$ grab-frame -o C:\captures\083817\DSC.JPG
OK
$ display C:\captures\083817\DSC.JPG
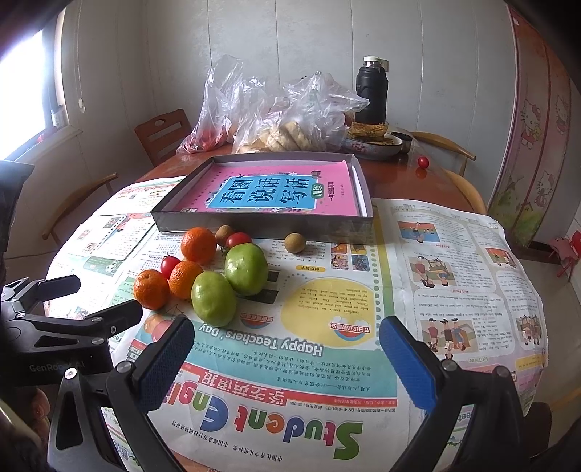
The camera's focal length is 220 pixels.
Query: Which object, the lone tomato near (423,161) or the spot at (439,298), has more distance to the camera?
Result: The lone tomato near (423,161).
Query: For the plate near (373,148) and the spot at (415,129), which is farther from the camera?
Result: The spot at (415,129).
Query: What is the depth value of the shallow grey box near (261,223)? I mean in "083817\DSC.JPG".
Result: About 262 mm.
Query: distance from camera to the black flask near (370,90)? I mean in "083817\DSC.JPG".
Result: About 500 mm.
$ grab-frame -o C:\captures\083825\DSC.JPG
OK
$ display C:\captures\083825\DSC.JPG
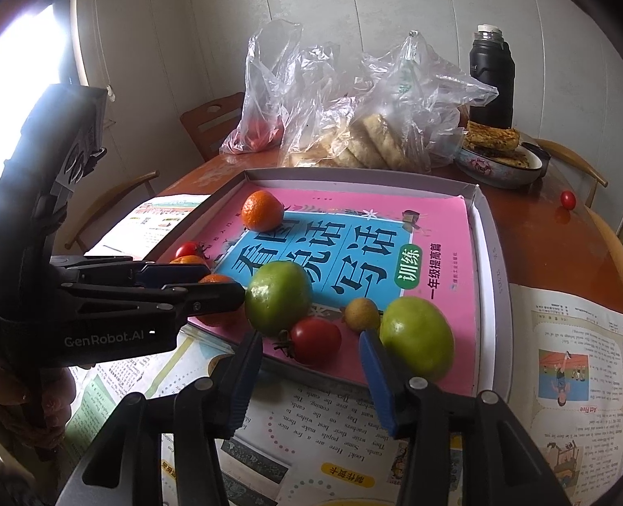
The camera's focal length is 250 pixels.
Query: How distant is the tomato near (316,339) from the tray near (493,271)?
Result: About 141 mm.
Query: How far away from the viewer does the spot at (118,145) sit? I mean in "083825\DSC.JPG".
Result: About 772 mm.
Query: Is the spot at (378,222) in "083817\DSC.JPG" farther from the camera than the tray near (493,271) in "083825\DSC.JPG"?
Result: Yep.
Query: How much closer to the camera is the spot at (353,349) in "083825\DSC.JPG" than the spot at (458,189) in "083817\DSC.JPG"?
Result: 255 mm.
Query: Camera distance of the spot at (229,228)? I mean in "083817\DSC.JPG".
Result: About 259 mm.
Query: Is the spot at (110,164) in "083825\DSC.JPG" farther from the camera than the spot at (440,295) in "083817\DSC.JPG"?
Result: Yep.
